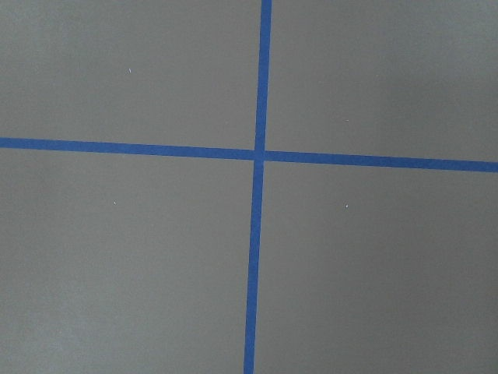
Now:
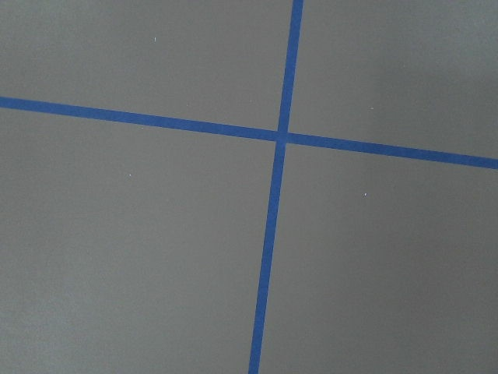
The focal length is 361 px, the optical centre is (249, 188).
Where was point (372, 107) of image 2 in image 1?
[346, 120]
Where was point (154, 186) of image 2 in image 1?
[138, 212]
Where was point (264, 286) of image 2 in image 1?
[253, 302]
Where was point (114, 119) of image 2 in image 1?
[96, 150]
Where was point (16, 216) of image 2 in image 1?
[10, 249]
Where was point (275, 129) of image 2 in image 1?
[252, 148]
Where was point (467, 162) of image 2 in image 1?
[447, 167]
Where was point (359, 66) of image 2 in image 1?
[331, 80]
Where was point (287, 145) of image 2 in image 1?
[265, 163]
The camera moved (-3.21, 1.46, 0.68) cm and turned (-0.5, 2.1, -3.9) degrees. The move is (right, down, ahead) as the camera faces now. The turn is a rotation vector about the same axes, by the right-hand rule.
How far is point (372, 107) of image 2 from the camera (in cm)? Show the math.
In image 1: (346, 120)
Lens distortion: small
With the camera's turn undone = (346, 120) rotated by (0.5, -2.1, 3.9) degrees = (337, 124)
Shift in x = 337 − 372 = -35 px
Pixels from centre = 337 − 249 = 88 px
Depth = (focal length × move right − pixels from centre × move ahead) / shift = (361 × (-3.21) − 88 × 0.68) / (-35) = (-1158.81 − 59.84) / (-35) = -1218.65 / (-35) = 34.8 cm
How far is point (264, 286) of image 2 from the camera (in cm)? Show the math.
In image 1: (253, 302)
Lens distortion: small
With the camera's turn undone = (253, 302) rotated by (0.5, -2.1, 3.9) degrees = (232, 298)
Shift in x = 232 − 264 = -32 px
Pixels from centre = 232 − 249 = -17 px
Depth = (focal length × move right − pixels from centre × move ahead) / shift = (361 × (-3.21) − (-17) × 0.68) / (-32) = (-1158.81 − (-11.56)) / (-32) = -1147.25 / (-32) = 35.9 cm
